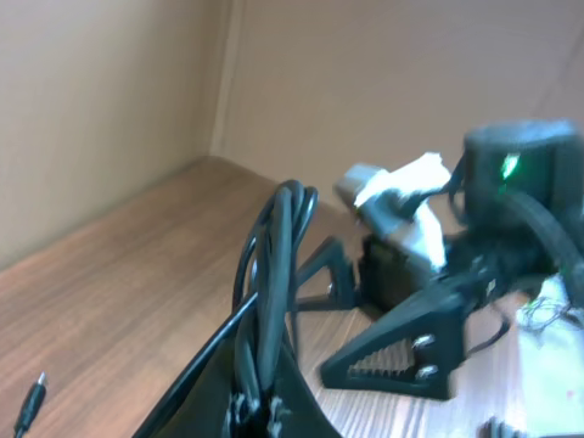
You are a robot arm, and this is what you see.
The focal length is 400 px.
Estimate the distance between the camera and the point at (411,155). Round it.
It's about 87 cm away.
What's the camera's distance to the point at (12,280)? Round it.
Approximately 57 cm.
What distance is there between the point at (450,142) and the point at (12,280)? Round it.
About 83 cm apart.
i need the depth for the point at (450,142)
Round it.
Around 83 cm.
Does the gap between the lens and the point at (213,179) exceed 200 cm?
no
The point at (48,246) is how far from the camera? Round it.
Depth: 65 cm.
Given the point at (235,203) and the point at (63,357), return the one closer to the camera.
Going with the point at (63,357).
